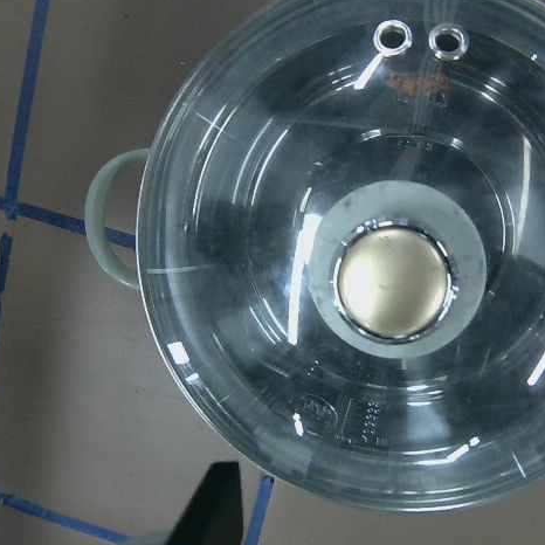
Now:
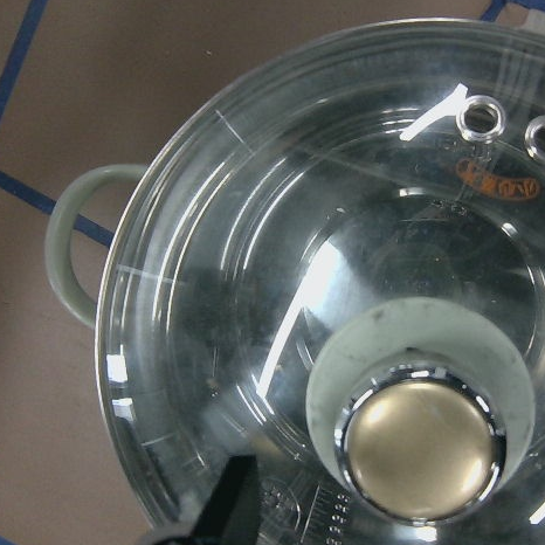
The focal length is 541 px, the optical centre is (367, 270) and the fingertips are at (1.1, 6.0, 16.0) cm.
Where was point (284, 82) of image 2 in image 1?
[243, 51]
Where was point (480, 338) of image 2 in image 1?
[427, 202]
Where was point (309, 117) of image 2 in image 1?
[272, 79]
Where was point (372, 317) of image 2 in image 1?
[343, 206]
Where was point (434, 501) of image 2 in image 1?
[413, 320]
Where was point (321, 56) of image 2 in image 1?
[265, 24]
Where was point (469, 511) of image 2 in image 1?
[442, 324]
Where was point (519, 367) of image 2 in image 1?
[464, 219]
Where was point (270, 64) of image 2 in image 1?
[228, 39]
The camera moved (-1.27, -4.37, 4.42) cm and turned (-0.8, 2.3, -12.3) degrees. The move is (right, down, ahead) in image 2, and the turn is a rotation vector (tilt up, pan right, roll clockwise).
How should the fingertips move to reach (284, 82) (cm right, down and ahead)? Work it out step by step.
Same point in image 1: (243, 51)
Lens distortion: small
Without the rotation = (243, 51) rotated by (0.8, -2.3, 12.3) degrees = (271, 16)
Disparity in y = 16 − 82 = -66 px
Pixels from centre = 16 − 270 = -254 px
Depth = (focal length × move down − pixels from centre × move ahead) ÷ disparity = (541 × (-4.37) − (-254) × 4.42) ÷ (-66) = (-2364.17 − (-1122.68)) ÷ (-66) = -1241.49 ÷ (-66) = 18.8 cm
Right of the camera = (x − centre x) × depth ÷ focal length = (284 − 367) × 18.8 ÷ 541 = -2.9 cm
Down from the camera = (y − centre y) × depth ÷ focal length = (82 − 270) × 18.8 ÷ 541 = -6.5 cm
Offset = (right, down, depth) − fingertips = (-2.9, -6.5, 18.8) − (1.1, 6.0, 16.0) = (-4.0, -12.5, 2.8) cm
If I closed now, would that point be between the fingertips? no
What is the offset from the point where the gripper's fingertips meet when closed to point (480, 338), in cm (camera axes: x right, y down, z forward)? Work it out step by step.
Same point in image 1: (427, 202)
Lens distortion: small
Without the rotation = (427, 202) rotated by (0.8, -2.3, 12.3) degrees = (419, 207)
Disparity in y = 207 − 338 = -131 px
Pixels from centre = 207 − 270 = -63 px
Depth = (focal length × move down − pixels from centre × move ahead) ÷ disparity = (541 × (-4.37) − (-63) × 4.42) ÷ (-131) = (-2364.17 − (-278.46)) ÷ (-131) = -2085.71 ÷ (-131) = 15.9 cm
Right of the camera = (x − centre x) × depth ÷ focal length = (480 − 367) × 15.9 ÷ 541 = 3.3 cm
Down from the camera = (y − centre y) × depth ÷ focal length = (338 − 270) × 15.9 ÷ 541 = 2.0 cm
Offset = (right, down, depth) − fingertips = (3.3, 2.0, 15.9) − (1.1, 6.0, 16.0) = (2.2, -4.0, -0.1) cm
If I closed now, would that point be between the fingertips? no
